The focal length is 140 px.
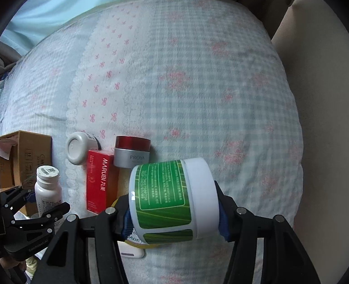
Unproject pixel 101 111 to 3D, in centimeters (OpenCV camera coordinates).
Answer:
(-13.2, -5.8, 22.5)

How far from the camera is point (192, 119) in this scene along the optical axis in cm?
21.6

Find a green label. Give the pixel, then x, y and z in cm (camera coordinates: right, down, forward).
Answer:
(172, 197), at (-0.1, 3.1, 7.3)

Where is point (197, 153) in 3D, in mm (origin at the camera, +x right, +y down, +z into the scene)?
(35, 18, 212)

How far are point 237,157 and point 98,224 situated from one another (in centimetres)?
20.7

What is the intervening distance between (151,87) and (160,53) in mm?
79

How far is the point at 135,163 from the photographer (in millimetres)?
176

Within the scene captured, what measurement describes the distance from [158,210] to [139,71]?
239 mm

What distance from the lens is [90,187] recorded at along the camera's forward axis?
0.180m

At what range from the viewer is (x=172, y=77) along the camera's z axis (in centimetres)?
22.4

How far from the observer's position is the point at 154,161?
21.5 centimetres

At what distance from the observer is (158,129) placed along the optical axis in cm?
21.8

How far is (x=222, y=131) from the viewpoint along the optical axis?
0.695 ft

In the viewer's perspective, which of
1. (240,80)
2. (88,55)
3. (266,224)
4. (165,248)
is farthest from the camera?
(88,55)

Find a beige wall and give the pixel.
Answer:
(320, 129)

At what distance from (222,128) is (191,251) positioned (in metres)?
0.225

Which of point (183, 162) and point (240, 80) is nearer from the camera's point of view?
point (183, 162)

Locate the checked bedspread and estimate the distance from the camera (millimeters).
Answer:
(197,96), 219 millimeters

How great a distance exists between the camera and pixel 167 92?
0.222 m

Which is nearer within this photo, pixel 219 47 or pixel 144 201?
pixel 144 201
